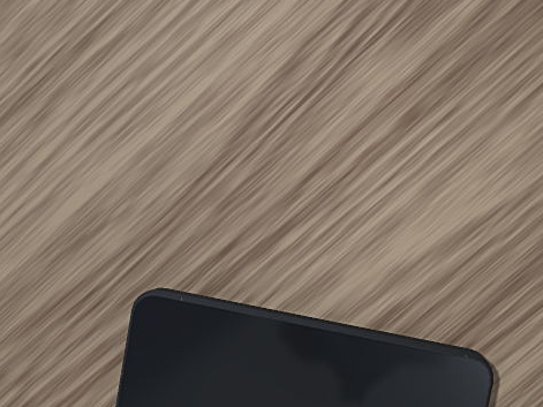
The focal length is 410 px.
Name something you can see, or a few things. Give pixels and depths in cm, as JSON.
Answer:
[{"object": "phone", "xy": [285, 391], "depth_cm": 16.1}]

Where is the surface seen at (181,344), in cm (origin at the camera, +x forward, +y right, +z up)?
(17.2, -3.4, -5.6)

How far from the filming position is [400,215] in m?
0.158

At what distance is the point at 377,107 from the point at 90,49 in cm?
12.1

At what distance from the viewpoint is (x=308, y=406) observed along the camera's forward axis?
0.158 m

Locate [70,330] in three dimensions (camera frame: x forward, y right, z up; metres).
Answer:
(0.193, -0.082, -0.054)

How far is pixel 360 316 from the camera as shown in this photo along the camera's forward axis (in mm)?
162

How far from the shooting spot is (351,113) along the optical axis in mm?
164

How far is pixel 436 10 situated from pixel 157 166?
129 mm

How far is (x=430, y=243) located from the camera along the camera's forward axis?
155mm

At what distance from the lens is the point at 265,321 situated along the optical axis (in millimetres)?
163

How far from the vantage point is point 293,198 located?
17.0 cm

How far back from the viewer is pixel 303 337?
15.9cm
